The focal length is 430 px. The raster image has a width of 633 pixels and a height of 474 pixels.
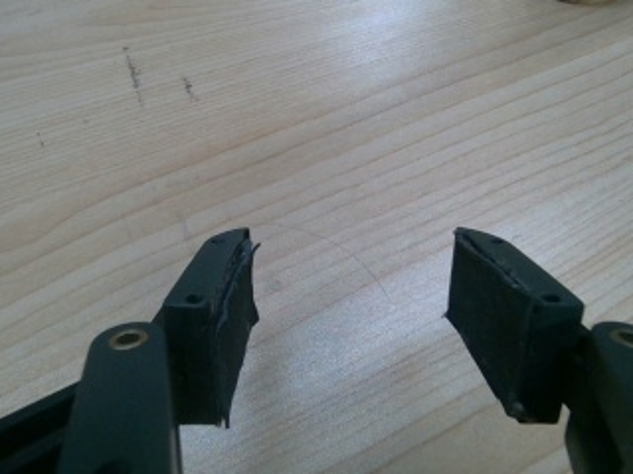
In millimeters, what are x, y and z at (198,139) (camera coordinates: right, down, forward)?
(-48, -40, 173)

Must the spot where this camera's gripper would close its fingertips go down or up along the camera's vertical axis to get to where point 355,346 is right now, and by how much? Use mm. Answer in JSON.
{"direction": "down", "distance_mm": 27}

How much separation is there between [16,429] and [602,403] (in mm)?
83

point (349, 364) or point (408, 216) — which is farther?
point (408, 216)

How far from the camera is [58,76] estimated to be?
0.624ft

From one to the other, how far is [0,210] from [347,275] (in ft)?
0.43

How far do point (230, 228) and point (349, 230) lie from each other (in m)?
0.04

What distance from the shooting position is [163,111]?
0.589 feet

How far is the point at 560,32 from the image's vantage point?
0.20 meters

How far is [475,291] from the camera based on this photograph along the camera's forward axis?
0.09m

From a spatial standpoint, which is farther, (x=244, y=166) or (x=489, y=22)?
(x=489, y=22)

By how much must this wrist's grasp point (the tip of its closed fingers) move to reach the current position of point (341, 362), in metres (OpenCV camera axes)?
(0.000, 0.031, 0.017)

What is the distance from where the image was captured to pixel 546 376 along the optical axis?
7.3 cm

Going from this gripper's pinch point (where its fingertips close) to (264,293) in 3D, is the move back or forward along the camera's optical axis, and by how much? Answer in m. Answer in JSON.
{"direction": "forward", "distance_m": 0.028}

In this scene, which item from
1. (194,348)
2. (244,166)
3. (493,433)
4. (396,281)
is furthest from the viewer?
(244,166)

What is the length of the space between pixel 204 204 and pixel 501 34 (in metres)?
0.16

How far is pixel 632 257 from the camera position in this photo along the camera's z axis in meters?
0.15

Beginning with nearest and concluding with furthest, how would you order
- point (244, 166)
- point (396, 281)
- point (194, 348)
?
point (194, 348) < point (396, 281) < point (244, 166)

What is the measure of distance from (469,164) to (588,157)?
4.7 centimetres

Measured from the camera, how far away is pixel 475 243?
0.296 feet

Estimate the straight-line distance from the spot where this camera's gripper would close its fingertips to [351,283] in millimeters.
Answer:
31

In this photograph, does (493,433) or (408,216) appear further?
(408,216)

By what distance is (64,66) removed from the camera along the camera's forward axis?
7.59 inches

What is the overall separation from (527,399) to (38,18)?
0.26 metres

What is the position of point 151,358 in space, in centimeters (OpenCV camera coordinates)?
(-2.5, 1.8, 6.4)

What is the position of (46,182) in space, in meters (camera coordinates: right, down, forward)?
(-0.104, -0.021, 0.162)

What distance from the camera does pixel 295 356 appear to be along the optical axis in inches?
5.19
